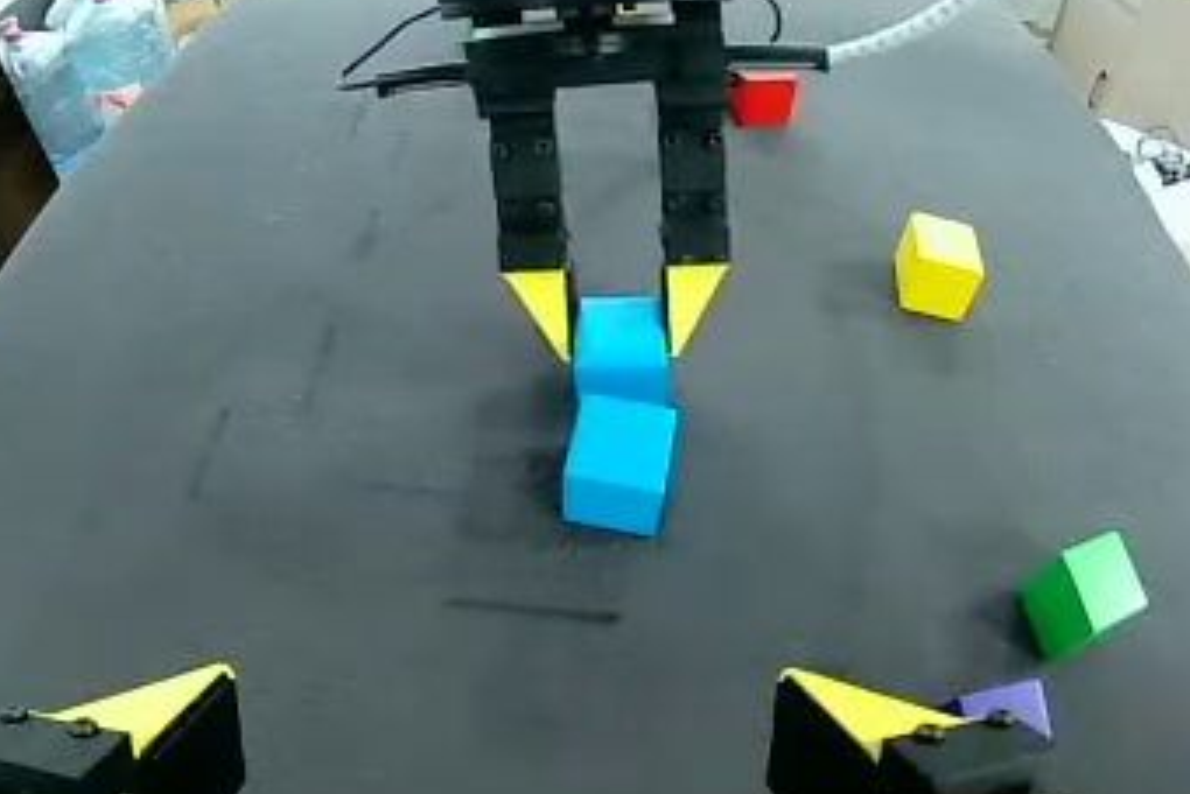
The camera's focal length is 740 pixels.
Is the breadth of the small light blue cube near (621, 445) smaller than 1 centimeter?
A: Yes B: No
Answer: B
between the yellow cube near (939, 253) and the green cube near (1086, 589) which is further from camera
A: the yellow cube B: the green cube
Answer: A
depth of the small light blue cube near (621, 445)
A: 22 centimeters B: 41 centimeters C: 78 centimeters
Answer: A
